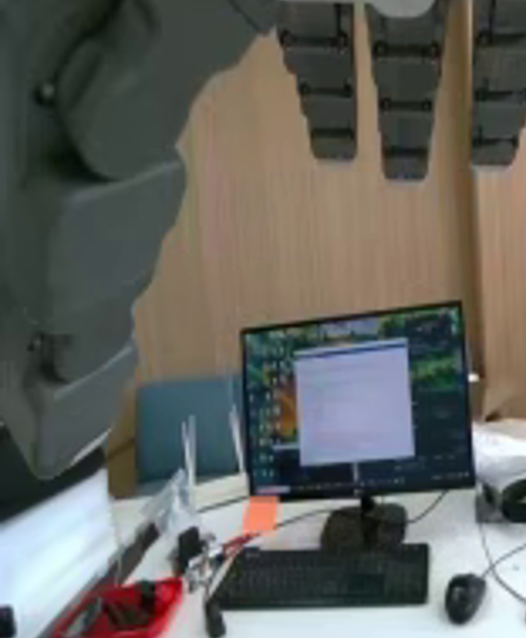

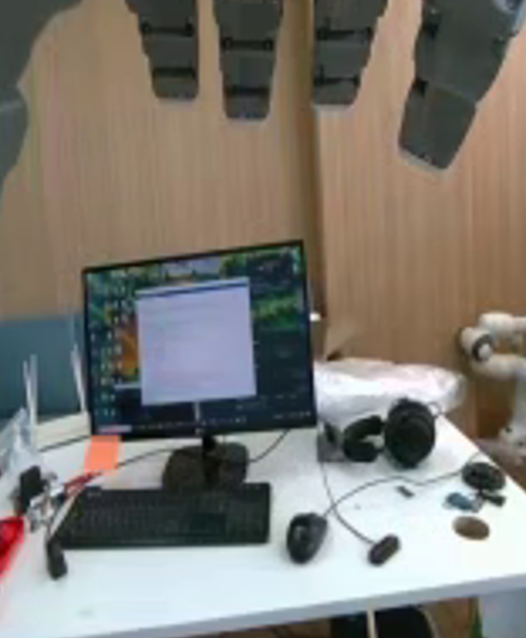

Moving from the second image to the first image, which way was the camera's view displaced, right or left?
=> Left.
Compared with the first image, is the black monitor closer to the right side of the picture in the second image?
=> No.
